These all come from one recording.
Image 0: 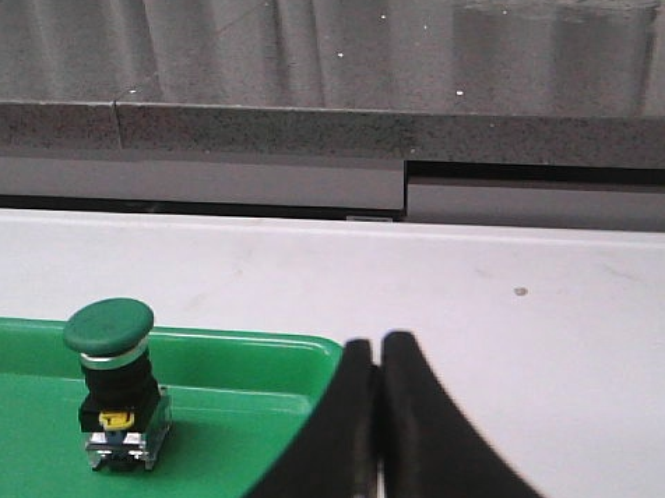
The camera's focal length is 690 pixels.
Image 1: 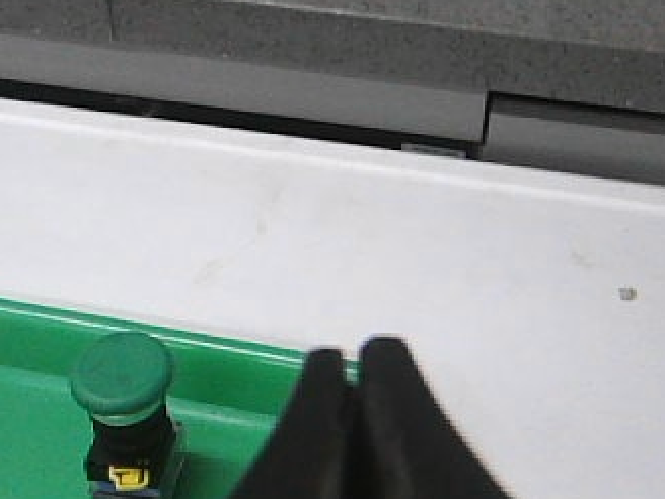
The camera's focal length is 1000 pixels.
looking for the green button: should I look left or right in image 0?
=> left
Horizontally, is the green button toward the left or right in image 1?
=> left
